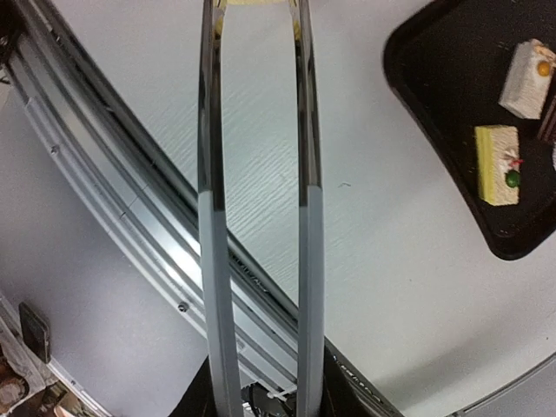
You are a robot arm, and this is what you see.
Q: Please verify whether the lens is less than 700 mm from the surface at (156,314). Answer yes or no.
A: Yes
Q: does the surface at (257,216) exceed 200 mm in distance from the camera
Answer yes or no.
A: Yes
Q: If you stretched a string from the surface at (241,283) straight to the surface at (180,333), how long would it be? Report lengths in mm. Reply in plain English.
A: Approximately 118 mm.
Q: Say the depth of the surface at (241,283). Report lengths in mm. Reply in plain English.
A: It's about 300 mm away.
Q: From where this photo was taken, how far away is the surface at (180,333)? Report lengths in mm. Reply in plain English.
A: I'd estimate 336 mm.
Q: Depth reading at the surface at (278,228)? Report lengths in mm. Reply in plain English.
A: Roughly 281 mm.
